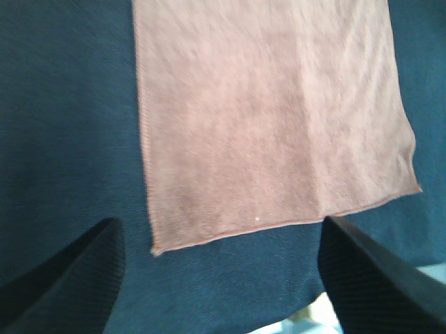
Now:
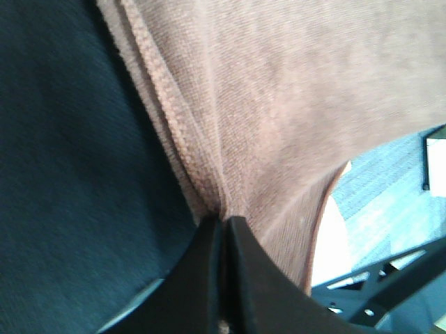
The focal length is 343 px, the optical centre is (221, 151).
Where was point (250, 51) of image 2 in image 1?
[262, 218]
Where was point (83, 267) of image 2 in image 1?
out of view
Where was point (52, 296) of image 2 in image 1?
out of view
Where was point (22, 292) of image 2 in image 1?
out of view
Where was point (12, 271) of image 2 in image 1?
out of view
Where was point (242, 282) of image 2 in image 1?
on the gripper
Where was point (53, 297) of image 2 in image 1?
out of view
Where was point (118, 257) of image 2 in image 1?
out of view
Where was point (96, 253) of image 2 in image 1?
out of view
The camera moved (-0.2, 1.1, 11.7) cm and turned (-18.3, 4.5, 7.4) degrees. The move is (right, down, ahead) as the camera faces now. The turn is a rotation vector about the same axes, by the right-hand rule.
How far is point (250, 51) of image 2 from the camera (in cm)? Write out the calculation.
Match in image 1: (262, 218)
Lens distortion: small
With the camera's turn undone = (262, 218) rotated by (18.3, -4.5, -7.4) degrees = (236, 104)
Disparity in y = 104 - 51 = 53 px
Pixels from centre = 104 - 151 = -47 px
Depth = (focal length * move down - pixels from centre * move ahead) / disparity = (343 * 1.1 - (-47) * 11.7) / 53 = (377.3 - (-549.9)) / 53 = 927.2 / 53 = 17.5 cm
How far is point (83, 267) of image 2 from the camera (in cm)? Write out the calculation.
Match in image 1: out of view, so can't triangulate
Depth: about 14.1 cm
